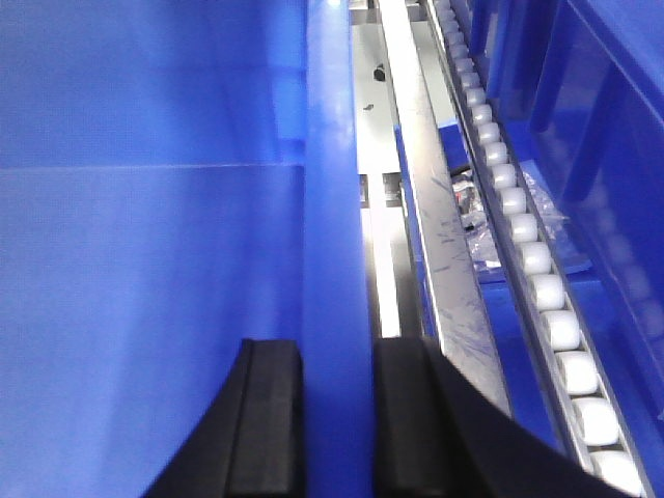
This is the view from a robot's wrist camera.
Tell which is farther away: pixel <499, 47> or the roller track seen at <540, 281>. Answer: Pixel <499, 47>.
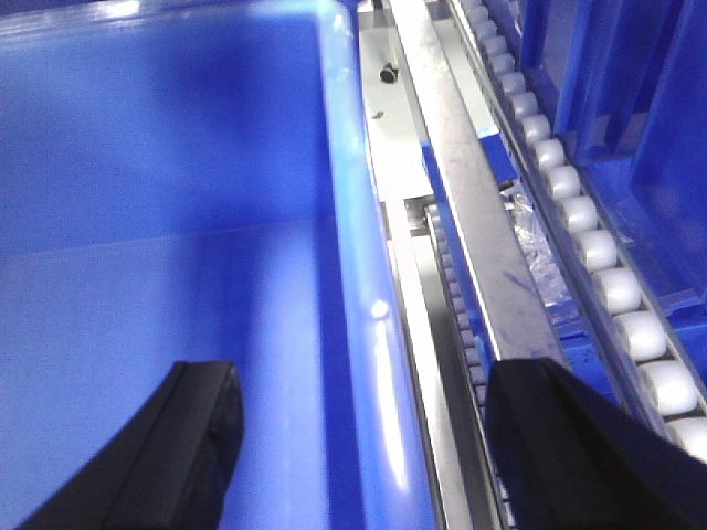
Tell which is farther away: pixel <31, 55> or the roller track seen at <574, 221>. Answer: The roller track seen at <574, 221>.
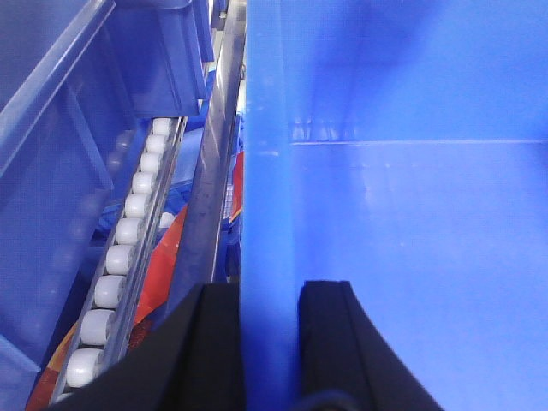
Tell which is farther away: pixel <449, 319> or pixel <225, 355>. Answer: Pixel <449, 319>.
